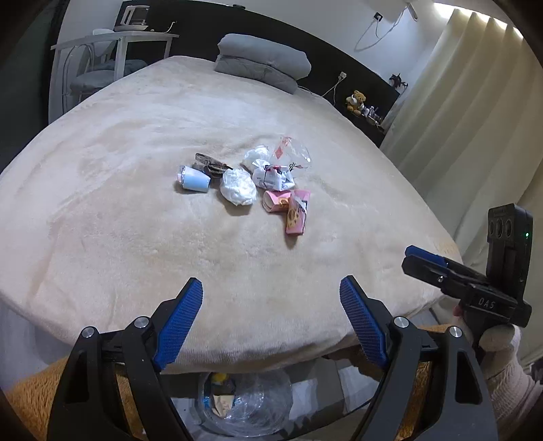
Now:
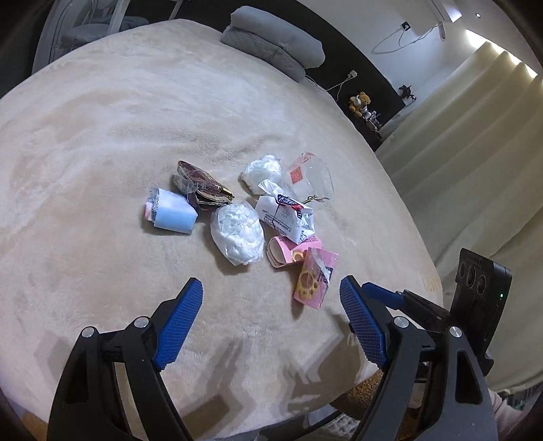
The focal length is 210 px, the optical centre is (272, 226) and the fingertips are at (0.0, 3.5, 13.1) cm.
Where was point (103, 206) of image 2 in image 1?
[149, 179]
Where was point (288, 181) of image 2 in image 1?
[275, 158]
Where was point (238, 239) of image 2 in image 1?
[237, 187]
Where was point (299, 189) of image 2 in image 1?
[282, 161]
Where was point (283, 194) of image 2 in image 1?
[271, 167]
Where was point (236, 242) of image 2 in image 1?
[235, 189]
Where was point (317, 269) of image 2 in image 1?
[296, 204]
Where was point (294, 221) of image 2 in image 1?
[276, 176]
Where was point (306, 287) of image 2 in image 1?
[292, 219]
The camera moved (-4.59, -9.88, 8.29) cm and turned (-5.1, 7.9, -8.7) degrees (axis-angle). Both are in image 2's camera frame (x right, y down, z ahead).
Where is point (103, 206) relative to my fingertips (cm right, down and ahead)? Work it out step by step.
Same point in image 1: (149, 179)
Lens distortion: too large to triangulate
Depth ≈ 13.9 cm
Right of the camera ≈ -14.9 cm
Down from the camera ≈ -1.8 cm
Offset = (right, down, depth) − fingertips = (-14.9, -1.8, 13.9) − (0.0, 3.5, 13.1) = (-14.9, -5.3, 0.8) cm
Between the fingers? no
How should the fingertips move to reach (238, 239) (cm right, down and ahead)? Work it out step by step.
Same point in image 1: (237, 187)
Lens distortion: small
Corrected for the turn = (237, 187) rotated by (5.1, -7.9, 8.7) degrees = (214, 158)
Parallax in y = 158 − 239 = -81 px
Pixels from centre = 158 − 226 = -68 px
Depth = (focal length × move down − pixels from centre × move ahead) / parallax = (210 × (-9.88) − (-68) × 8.29) / (-81) = (-2074.8 − (-563.72)) / (-81) = -1511.08 / (-81) = 18.7 cm
Right of the camera = (x − centre x) × depth / focal length = (238 − 272) × 18.7 / 210 = -3.0 cm
Down from the camera = (y − centre y) × depth / focal length = (239 − 226) × 18.7 / 210 = 1.2 cm
Offset = (right, down, depth) − fingertips = (-3.0, 1.2, 18.7) − (0.0, 3.5, 13.1) = (-3.0, -2.3, 5.6) cm
Between the fingers? no
